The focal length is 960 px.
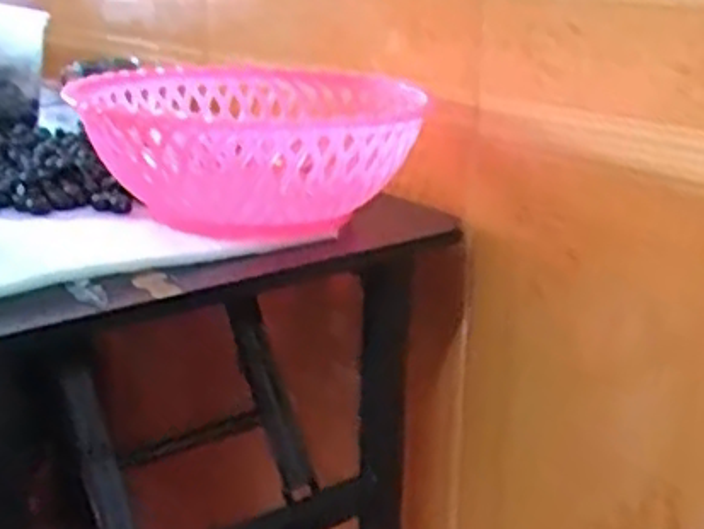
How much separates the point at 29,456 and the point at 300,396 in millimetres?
828

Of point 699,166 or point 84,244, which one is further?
point 84,244

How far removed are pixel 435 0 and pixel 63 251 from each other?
41.1 centimetres

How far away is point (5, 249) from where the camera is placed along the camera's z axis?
831mm

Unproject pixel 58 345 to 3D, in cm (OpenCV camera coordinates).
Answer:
(-20.2, 5.6, 65.4)

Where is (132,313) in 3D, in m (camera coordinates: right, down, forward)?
(-0.158, 0.035, 0.686)

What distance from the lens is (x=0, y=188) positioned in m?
0.93

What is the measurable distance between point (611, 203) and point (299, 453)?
345 millimetres

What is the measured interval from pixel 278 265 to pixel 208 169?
0.10 meters

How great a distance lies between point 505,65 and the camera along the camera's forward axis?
833 mm

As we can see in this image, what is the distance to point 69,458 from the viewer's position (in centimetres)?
78.6

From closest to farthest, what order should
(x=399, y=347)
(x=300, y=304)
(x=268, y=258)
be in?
(x=268, y=258) < (x=399, y=347) < (x=300, y=304)

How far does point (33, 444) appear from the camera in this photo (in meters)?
0.75

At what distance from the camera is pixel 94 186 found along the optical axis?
3.027 feet

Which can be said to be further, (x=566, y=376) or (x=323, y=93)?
(x=323, y=93)

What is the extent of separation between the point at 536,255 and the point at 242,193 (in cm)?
27.6

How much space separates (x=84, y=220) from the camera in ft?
2.88

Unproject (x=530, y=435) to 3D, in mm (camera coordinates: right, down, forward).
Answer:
(172, 164, 926)

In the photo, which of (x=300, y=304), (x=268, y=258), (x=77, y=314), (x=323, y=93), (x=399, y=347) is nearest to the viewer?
(x=77, y=314)

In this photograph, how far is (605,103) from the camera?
0.76 m

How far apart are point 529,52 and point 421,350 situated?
28.9 centimetres

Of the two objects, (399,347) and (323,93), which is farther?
(323,93)

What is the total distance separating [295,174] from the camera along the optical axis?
72.7 centimetres
